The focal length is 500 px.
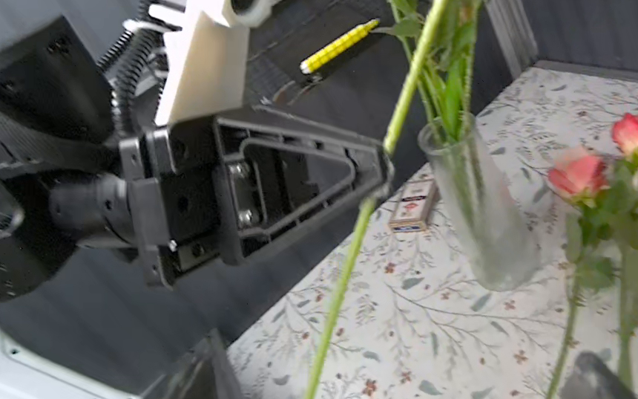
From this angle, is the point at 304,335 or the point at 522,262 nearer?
the point at 522,262

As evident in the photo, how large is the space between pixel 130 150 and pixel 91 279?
0.607 metres

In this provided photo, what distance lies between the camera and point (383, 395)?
604 millimetres

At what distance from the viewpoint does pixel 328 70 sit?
0.649 m

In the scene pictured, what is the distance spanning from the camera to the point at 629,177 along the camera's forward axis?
0.565m

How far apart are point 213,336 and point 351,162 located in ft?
2.271

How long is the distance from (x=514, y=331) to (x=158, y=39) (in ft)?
1.547

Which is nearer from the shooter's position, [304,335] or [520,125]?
[304,335]

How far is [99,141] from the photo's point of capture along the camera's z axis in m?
0.282

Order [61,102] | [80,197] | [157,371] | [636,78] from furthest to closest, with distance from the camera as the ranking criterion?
1. [157,371]
2. [636,78]
3. [80,197]
4. [61,102]

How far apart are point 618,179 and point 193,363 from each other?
618 mm

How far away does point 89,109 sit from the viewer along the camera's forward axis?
0.274m

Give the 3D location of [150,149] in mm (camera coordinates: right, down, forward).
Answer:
(-69, -22, 221)

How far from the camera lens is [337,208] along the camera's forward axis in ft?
0.726

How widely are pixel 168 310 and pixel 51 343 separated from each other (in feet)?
0.481

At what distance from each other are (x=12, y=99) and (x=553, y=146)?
0.681 metres

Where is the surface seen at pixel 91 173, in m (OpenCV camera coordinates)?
(-0.117, -0.016, 0.286)

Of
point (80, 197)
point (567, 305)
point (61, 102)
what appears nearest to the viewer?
point (61, 102)

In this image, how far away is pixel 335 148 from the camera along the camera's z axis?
218 millimetres

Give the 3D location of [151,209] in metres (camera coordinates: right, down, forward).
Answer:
(-0.068, 0.001, 0.224)

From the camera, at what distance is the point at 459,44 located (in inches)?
17.80

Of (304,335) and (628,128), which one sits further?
(304,335)

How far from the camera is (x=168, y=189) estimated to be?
223 millimetres
